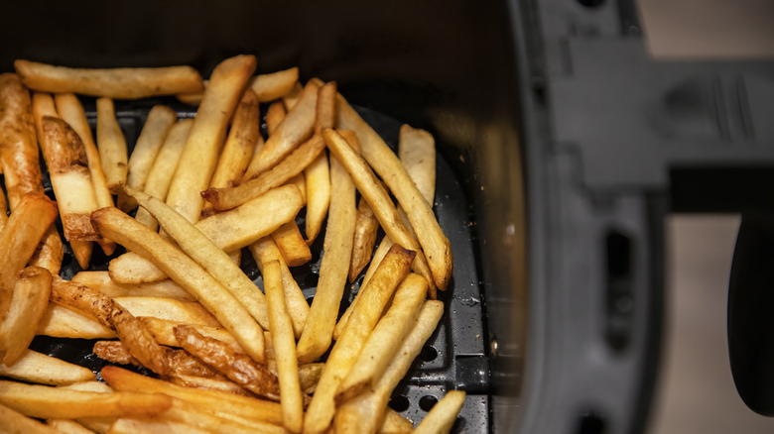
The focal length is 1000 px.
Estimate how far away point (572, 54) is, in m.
0.291
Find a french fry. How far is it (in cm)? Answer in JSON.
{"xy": [331, 267], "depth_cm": 36.2}
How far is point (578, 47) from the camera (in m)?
0.292
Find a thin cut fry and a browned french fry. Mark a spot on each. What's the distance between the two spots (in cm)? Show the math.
Thin cut fry: at (109, 79), depth ≈ 41.5 cm
Browned french fry: at (402, 194), depth ≈ 38.1 cm
Gap in the image plane ≈ 13.0 cm
Depth gap = 41.5 - 38.1 = 3.4 cm
Total distance = √(gap in the image plane² + depth gap²) = √(13.0² + 3.4²) = 13.4 cm
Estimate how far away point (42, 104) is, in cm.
41.1
